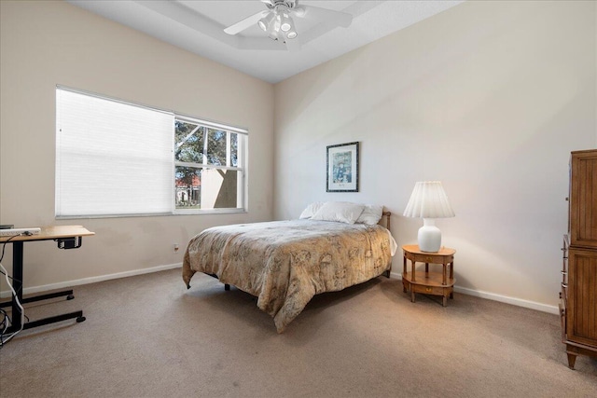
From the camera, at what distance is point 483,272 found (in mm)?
2814

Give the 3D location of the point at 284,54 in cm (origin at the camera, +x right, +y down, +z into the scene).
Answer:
(-21, -215, 406)

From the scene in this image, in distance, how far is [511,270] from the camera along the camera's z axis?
8.69ft

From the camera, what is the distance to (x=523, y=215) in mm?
2576

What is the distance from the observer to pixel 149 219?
12.0 feet

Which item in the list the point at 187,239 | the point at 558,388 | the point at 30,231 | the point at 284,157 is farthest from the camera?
the point at 284,157

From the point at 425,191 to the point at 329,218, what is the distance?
1.25 metres

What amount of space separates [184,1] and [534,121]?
3.85 meters

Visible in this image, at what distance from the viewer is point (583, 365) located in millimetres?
1643

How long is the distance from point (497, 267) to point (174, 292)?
3322mm

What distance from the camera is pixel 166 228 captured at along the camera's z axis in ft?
12.5

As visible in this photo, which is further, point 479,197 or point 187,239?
point 187,239

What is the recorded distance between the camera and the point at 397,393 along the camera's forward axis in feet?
4.64

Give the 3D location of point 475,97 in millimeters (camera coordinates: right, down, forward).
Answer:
(1841, -1059, 2848)

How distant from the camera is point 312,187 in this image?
4.44 meters

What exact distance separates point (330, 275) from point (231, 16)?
329 cm

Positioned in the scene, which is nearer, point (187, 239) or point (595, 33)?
point (595, 33)

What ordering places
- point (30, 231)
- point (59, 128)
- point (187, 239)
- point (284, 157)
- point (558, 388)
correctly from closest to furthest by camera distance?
point (558, 388)
point (30, 231)
point (59, 128)
point (187, 239)
point (284, 157)

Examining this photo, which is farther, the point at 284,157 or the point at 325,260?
the point at 284,157

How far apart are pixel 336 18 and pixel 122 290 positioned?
11.4 feet

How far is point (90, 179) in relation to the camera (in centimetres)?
320

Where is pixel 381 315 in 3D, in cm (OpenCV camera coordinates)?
(71, 100, 236)

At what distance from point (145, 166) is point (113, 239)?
39.5 inches
